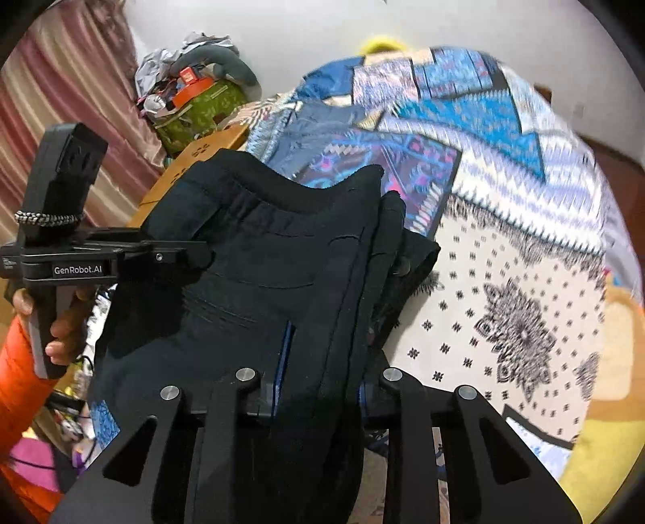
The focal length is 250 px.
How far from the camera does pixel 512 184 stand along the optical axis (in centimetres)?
23.3

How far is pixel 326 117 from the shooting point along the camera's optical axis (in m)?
0.494

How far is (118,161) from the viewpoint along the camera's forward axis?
1.149 metres

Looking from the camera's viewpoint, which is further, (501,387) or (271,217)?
(271,217)

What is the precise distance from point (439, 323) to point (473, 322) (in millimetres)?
28

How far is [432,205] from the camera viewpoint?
23.7cm

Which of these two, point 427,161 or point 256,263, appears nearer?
point 256,263

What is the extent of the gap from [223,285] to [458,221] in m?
0.225

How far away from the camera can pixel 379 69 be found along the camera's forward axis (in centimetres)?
49.9

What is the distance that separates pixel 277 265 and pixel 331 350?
0.299ft

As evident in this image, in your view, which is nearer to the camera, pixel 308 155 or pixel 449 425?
pixel 449 425

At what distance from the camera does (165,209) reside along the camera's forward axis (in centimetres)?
17.5

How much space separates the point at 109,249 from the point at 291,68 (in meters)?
1.669

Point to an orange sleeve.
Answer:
[16,387]

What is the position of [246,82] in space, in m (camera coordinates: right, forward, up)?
(-0.461, 1.285, 1.243)

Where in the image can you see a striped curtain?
[81,81]

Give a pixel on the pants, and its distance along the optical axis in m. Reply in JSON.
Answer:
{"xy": [262, 250], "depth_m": 0.173}

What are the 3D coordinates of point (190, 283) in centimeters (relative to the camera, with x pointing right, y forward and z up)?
(-9.1, 16.6, -1.2)

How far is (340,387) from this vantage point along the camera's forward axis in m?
0.077

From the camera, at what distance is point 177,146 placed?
1.466 m
